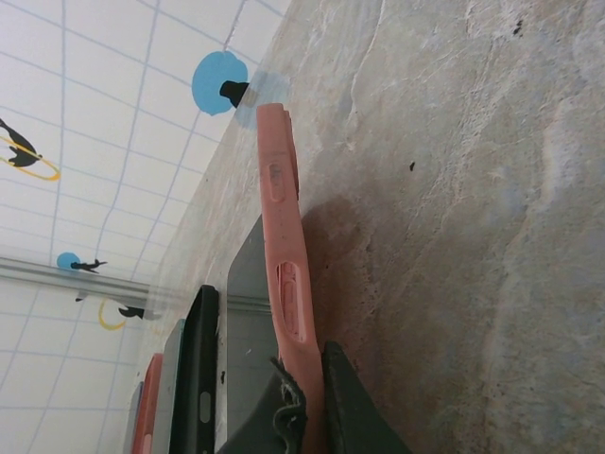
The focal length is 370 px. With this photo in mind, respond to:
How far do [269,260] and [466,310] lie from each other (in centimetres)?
5.1

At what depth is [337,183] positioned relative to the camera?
17.2 cm

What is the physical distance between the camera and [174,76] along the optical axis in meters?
0.427

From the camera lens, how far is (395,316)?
11.5 centimetres

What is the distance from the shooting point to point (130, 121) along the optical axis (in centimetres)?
47.6

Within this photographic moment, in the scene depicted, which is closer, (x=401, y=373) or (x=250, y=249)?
(x=401, y=373)

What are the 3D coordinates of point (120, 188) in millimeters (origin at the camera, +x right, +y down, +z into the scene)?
(-291, -61, 576)

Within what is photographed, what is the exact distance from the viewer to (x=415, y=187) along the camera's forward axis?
4.85 inches

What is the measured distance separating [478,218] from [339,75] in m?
0.135

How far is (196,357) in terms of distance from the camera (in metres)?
0.284

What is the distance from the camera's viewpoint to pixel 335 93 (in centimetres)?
20.0

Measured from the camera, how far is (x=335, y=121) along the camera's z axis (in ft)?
0.626

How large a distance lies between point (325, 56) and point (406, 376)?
7.64 inches

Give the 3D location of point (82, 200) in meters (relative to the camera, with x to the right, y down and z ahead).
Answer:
(-0.362, -0.043, 0.595)

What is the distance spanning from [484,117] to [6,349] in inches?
33.88
